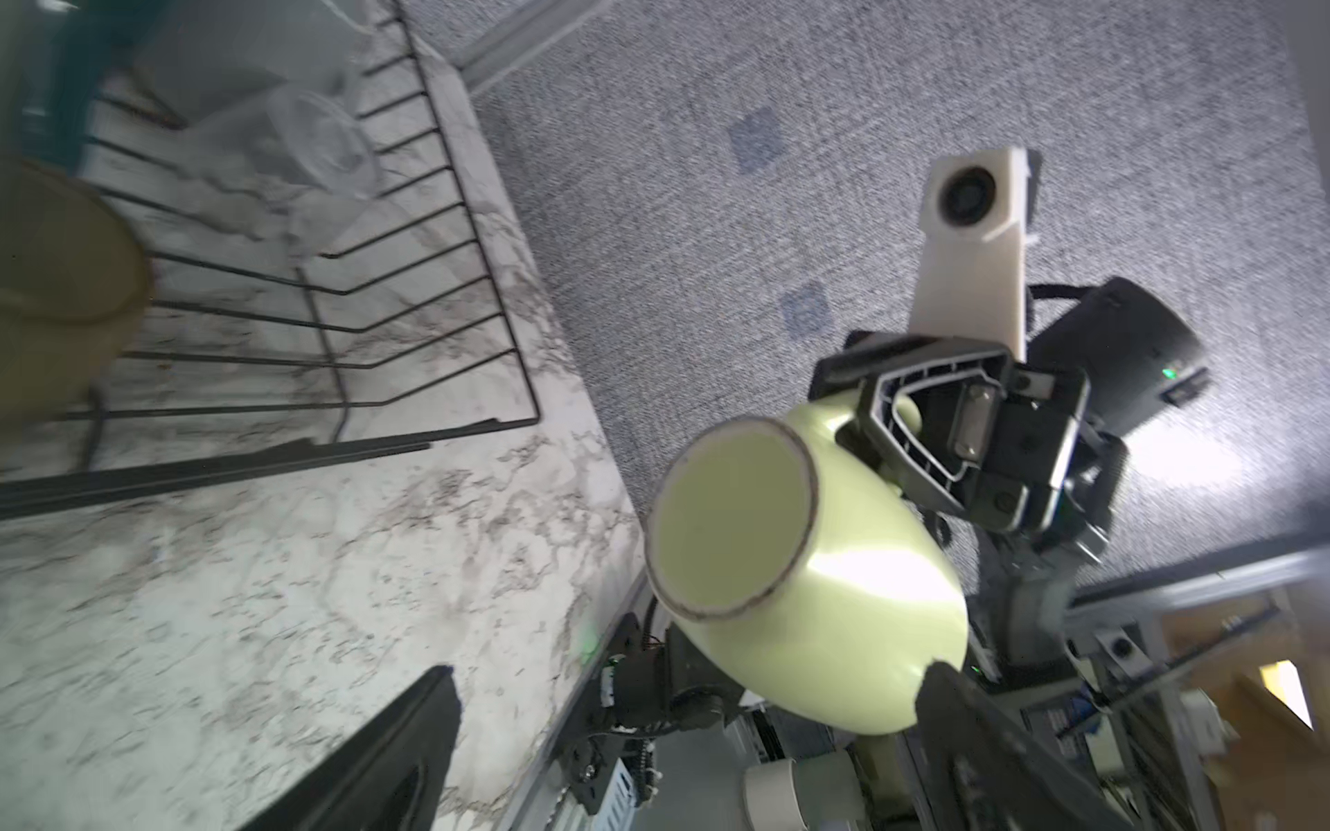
What depth does the camera see the pale yellow-green cup at?
I'd estimate 11.4 cm.
To pick up the pale yellow-green cup, how wide is it across?
It measures about 7.4 cm.
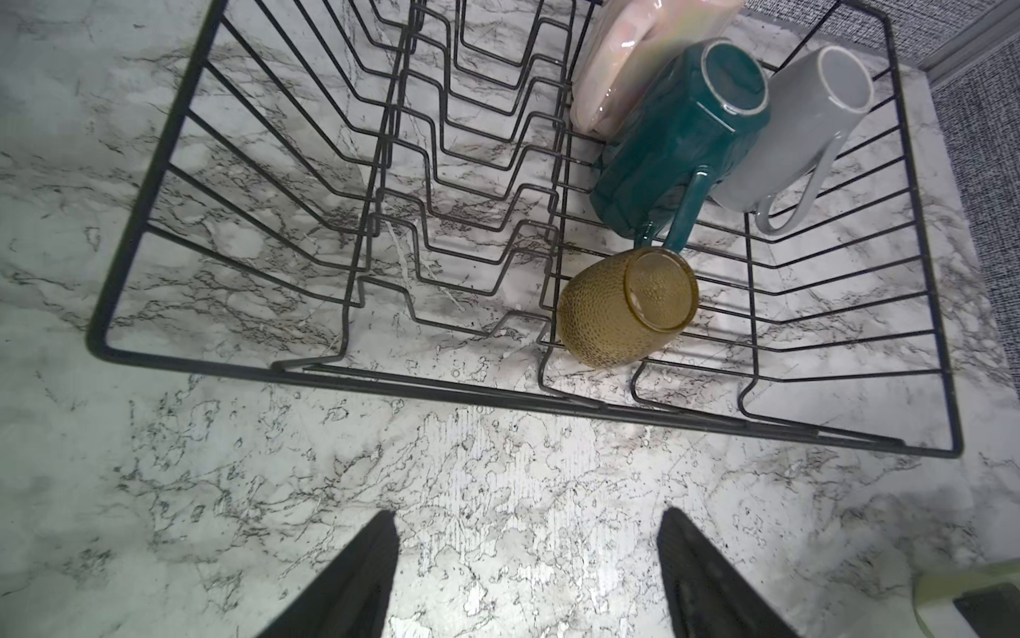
What depth does the camera see the dark teal mug at?
I'd estimate 20.8 cm.
To pick up the dark teal mug, how wide is it across?
It measures about 7.0 cm.
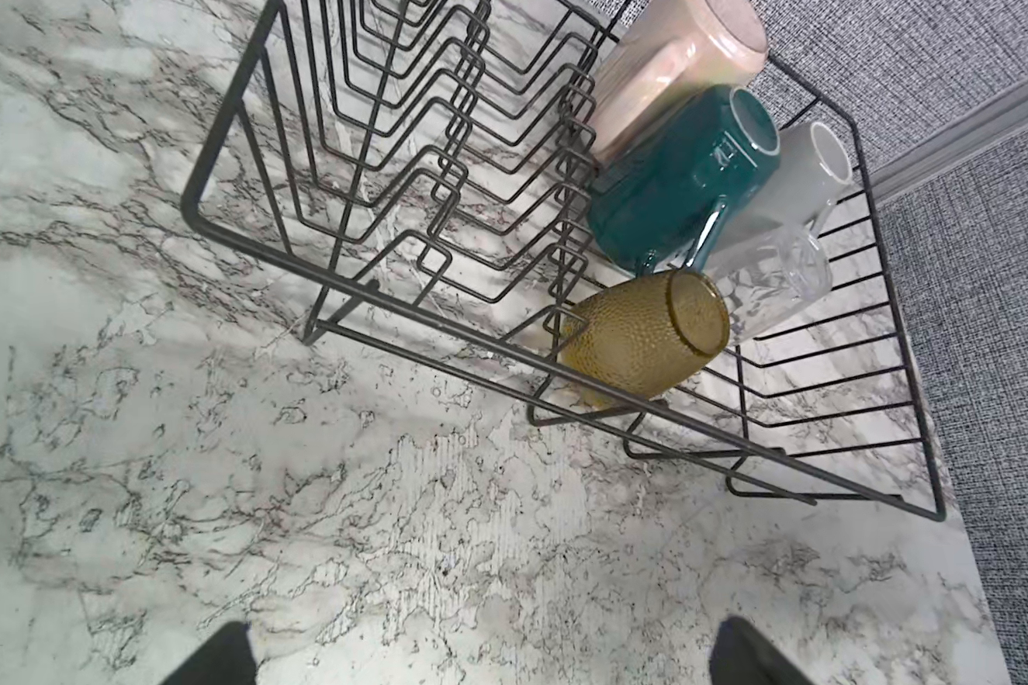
What depth does the camera see the dark teal mug at?
I'd estimate 33.8 cm.
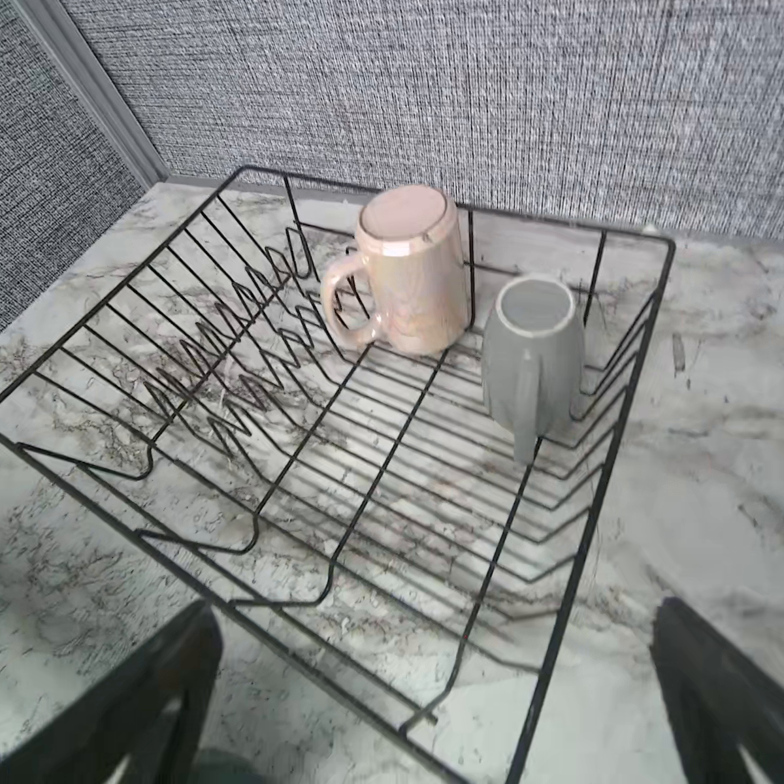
What depth does the camera see the thick loop handle at [353, 338] at?
I'd estimate 40.0 cm.
